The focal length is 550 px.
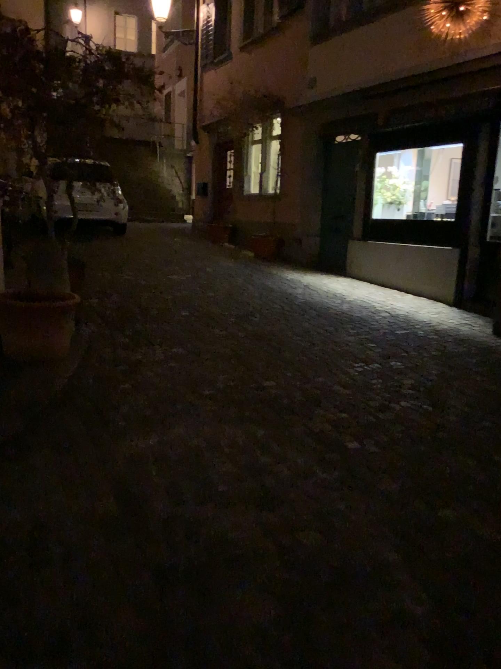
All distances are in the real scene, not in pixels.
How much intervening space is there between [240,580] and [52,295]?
8.32 ft

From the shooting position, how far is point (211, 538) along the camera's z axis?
2.15m

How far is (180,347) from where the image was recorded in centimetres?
448

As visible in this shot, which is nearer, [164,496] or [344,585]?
[344,585]

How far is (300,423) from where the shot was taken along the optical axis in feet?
10.6

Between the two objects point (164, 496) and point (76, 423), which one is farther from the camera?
point (76, 423)

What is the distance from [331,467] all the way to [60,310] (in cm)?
218

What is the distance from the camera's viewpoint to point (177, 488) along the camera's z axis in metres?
2.48

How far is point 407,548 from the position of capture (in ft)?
7.00

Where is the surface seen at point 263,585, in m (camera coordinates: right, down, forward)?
(0.05, 0.89, 1.90)

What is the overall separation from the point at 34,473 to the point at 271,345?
8.00 ft

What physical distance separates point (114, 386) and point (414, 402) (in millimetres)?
1965

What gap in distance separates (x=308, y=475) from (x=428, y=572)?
771 mm

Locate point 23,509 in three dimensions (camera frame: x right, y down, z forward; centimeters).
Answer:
(-92, 74, 226)

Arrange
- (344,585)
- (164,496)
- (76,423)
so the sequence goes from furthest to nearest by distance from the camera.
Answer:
(76,423), (164,496), (344,585)

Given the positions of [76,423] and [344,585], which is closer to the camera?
[344,585]

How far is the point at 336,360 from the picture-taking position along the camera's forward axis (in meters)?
4.30

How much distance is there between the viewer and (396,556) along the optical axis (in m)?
2.08

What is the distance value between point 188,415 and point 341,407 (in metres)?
0.96

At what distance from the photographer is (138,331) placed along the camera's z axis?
15.8 ft

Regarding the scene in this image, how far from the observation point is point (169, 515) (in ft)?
7.53

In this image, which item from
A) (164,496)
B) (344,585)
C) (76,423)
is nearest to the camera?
(344,585)

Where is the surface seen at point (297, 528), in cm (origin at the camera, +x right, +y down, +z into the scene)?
(19, 81, 224)
